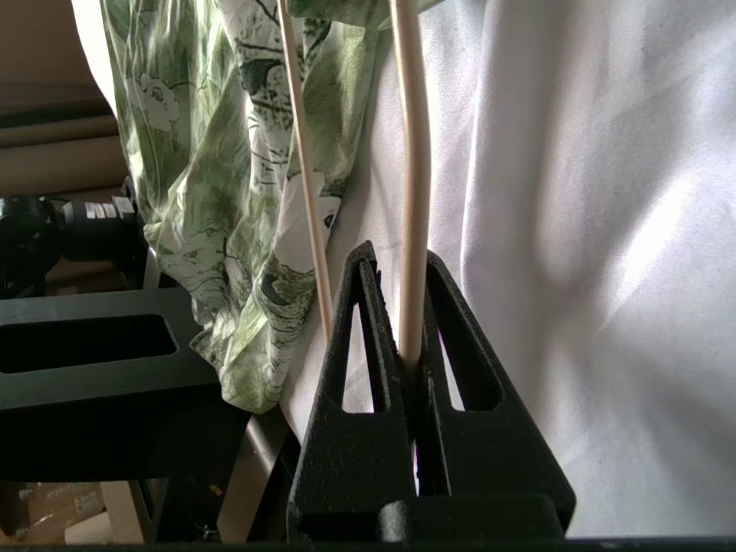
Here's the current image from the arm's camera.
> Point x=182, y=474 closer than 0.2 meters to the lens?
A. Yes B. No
B
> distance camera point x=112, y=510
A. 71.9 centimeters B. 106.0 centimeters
B
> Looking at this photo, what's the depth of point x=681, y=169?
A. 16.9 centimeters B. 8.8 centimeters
B
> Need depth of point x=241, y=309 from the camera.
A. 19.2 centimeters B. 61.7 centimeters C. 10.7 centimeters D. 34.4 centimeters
D
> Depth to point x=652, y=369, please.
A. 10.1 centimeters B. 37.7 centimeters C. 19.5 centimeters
A
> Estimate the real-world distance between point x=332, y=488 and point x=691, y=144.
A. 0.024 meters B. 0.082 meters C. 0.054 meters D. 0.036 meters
B
